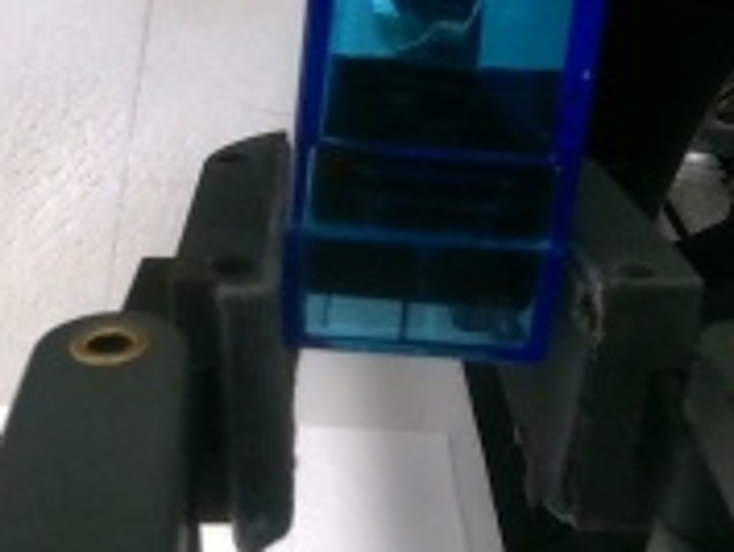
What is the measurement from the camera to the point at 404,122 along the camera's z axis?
93 mm

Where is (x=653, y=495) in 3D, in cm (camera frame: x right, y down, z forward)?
(2.9, 2.2, 9.1)

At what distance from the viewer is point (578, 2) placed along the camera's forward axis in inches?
3.49

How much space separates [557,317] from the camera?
0.094m

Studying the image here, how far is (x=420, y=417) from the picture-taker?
10.29 inches

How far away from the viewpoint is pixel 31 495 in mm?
61

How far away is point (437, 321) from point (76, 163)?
0.802ft

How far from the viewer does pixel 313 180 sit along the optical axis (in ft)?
0.303

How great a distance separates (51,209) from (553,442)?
0.232 meters

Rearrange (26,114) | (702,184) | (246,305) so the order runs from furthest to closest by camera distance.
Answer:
(702,184) > (26,114) > (246,305)

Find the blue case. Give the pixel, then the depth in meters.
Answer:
(437,72), 0.093 meters

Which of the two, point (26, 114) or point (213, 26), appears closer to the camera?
point (26, 114)

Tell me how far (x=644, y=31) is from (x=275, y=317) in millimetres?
378

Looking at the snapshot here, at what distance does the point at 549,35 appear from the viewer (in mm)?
91

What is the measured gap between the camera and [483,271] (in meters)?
0.092

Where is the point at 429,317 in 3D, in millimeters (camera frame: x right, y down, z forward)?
(6, 4, 93)

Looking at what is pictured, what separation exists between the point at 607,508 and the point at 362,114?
0.048 metres

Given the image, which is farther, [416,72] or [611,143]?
[611,143]
